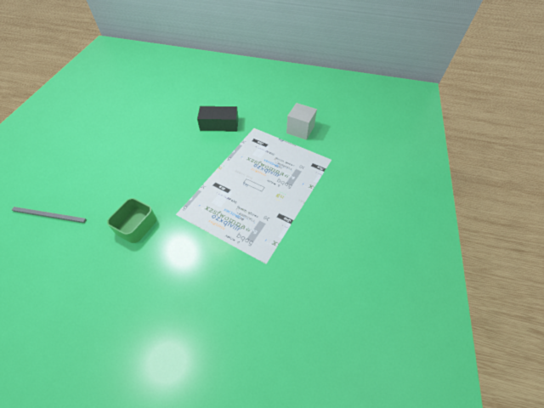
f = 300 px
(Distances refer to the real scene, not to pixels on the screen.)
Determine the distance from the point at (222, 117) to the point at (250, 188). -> Approx. 0.199 m
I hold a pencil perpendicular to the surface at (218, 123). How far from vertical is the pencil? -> Approx. 89 degrees
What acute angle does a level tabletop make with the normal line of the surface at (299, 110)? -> Approx. 90 degrees
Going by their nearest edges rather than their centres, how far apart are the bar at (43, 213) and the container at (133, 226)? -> Approx. 0.064 m
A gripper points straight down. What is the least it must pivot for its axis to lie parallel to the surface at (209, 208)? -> Approx. 90 degrees
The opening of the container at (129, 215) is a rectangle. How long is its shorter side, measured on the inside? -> Approx. 0.055 m
